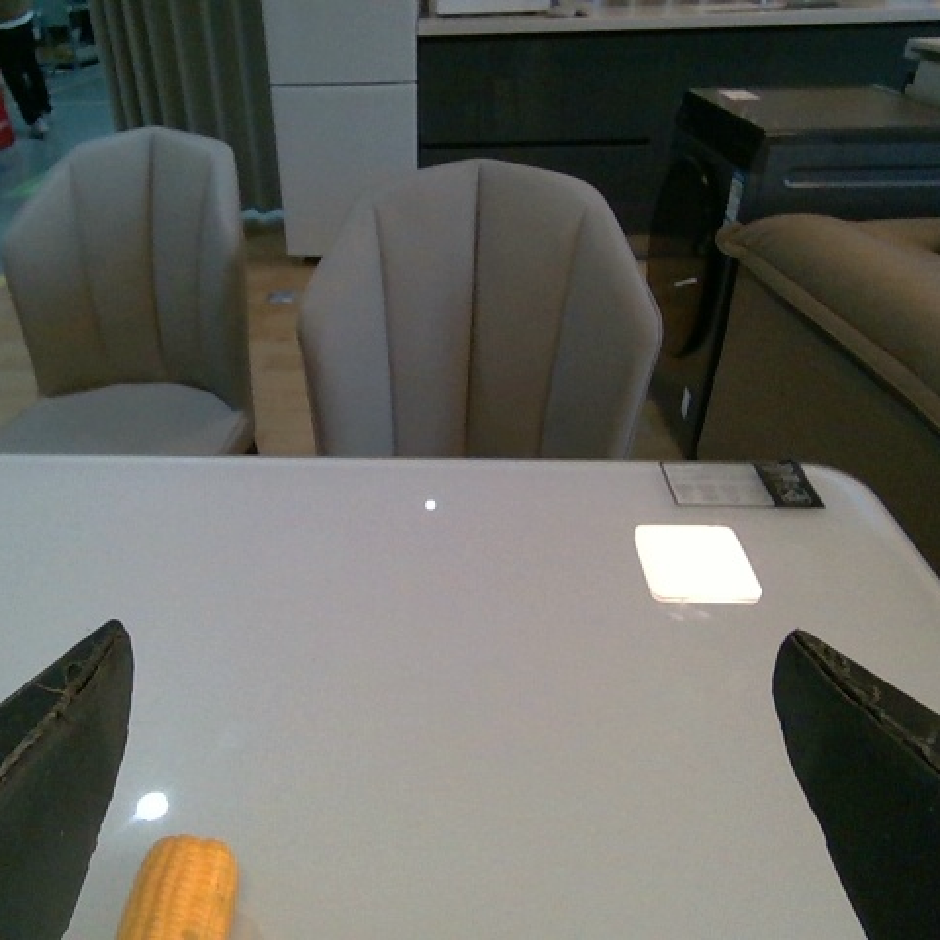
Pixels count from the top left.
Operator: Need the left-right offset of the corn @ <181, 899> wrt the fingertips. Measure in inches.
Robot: Left 4.2 inches
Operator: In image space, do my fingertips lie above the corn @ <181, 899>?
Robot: Yes
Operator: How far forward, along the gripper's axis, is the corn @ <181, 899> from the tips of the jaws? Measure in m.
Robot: Around 0.143 meters
